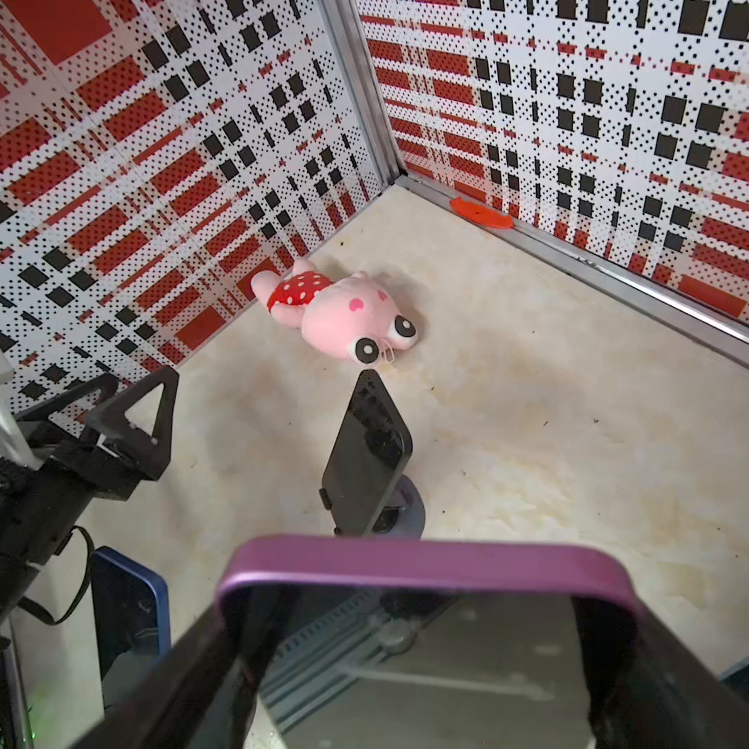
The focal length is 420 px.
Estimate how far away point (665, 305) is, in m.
0.483
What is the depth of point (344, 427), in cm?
33.3
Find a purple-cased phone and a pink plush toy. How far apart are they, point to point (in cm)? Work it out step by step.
Purple-cased phone: pixel (263, 563), depth ≈ 6.9 cm
Pink plush toy: pixel (347, 318), depth ≈ 45.9 cm
Difference in the image plane ≈ 9.7 cm
Depth difference = 45.9 - 6.9 = 39.0 cm
Straight-line distance = sqrt(difference in the image plane^2 + depth difference^2) = sqrt(9.7^2 + 39.0^2) = 40.2 cm
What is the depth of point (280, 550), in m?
0.070
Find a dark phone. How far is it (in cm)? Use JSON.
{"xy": [130, 602], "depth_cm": 27.7}
